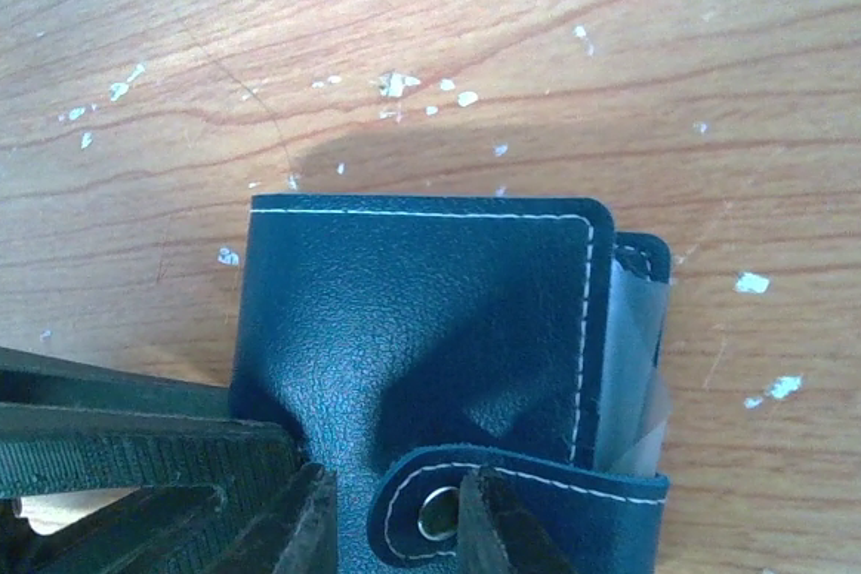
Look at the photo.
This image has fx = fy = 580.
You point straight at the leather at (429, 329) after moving 0 cm right and 2 cm up.
